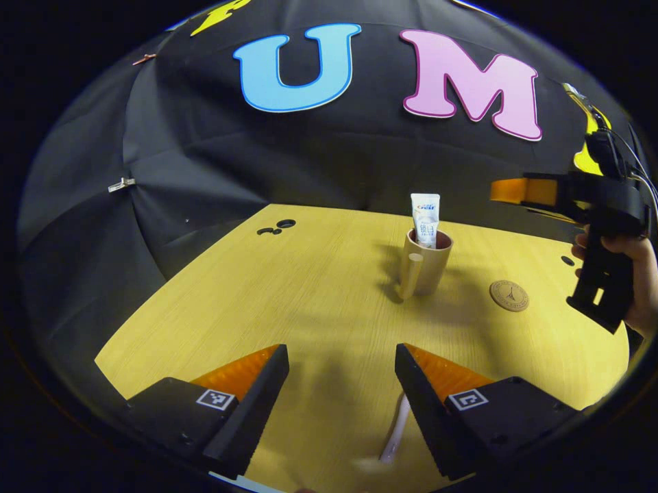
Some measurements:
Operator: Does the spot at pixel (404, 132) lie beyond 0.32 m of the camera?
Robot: Yep.
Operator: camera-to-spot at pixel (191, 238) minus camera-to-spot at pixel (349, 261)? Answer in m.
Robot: It's 0.197 m deeper.
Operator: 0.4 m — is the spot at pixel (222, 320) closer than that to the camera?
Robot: Yep.
